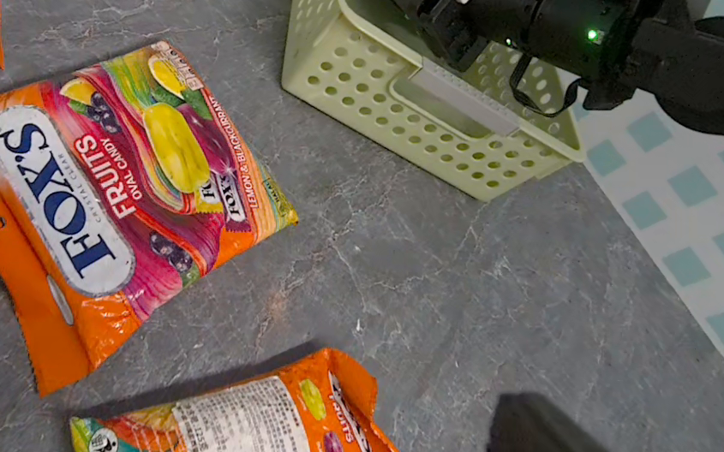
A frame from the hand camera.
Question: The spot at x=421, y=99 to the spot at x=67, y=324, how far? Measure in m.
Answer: 0.285m

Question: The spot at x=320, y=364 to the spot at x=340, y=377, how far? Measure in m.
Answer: 0.012m

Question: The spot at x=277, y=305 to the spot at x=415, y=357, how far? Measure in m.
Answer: 0.094m

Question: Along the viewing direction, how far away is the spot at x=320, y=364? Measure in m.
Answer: 0.315m

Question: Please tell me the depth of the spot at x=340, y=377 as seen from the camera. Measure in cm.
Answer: 32.0cm

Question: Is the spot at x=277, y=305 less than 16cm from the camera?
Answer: Nope

